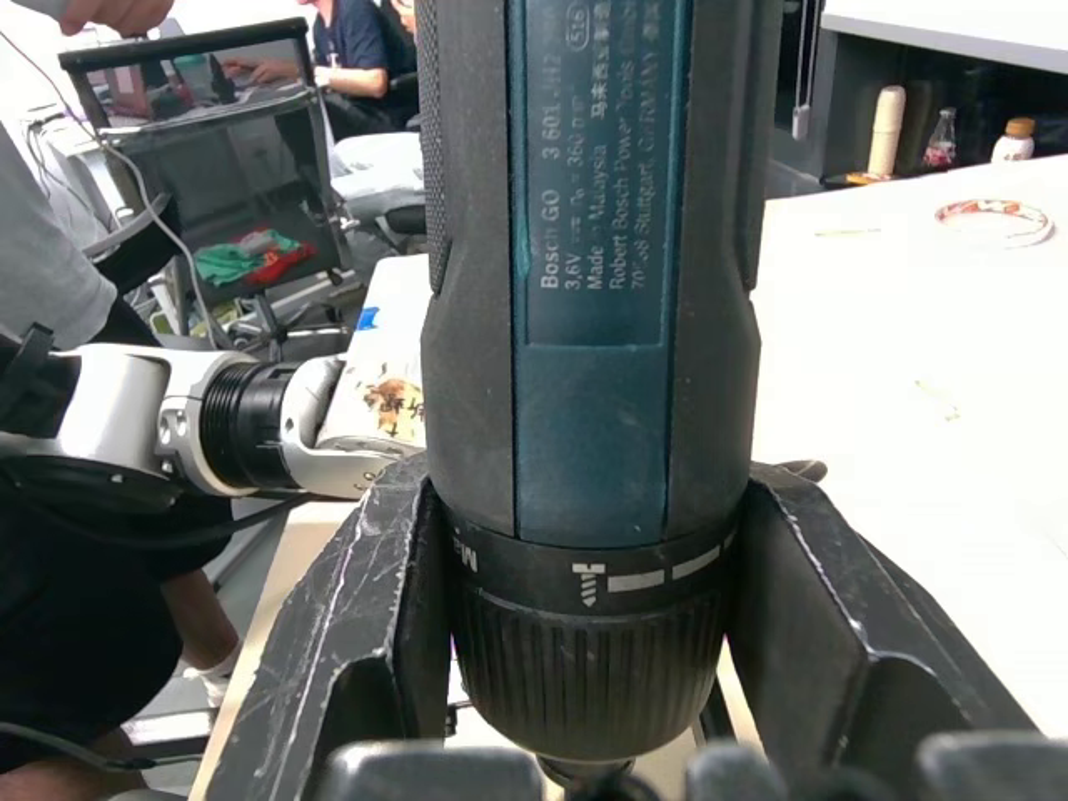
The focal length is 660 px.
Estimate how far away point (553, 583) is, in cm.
7.0
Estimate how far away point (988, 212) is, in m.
0.570
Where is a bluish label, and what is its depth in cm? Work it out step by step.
Location: (603, 57)
Edge pixels: (526, 172), (670, 172)
Size in pixels = 670 - 526 = 144 px
True size ≈ 1.3 cm
Depth = focal length · true size / size in pixels = 660 · 1.3 / 144 = 6.0 cm
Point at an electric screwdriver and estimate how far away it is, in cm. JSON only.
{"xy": [598, 129], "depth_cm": 5.9}
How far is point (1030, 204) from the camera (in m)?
0.573
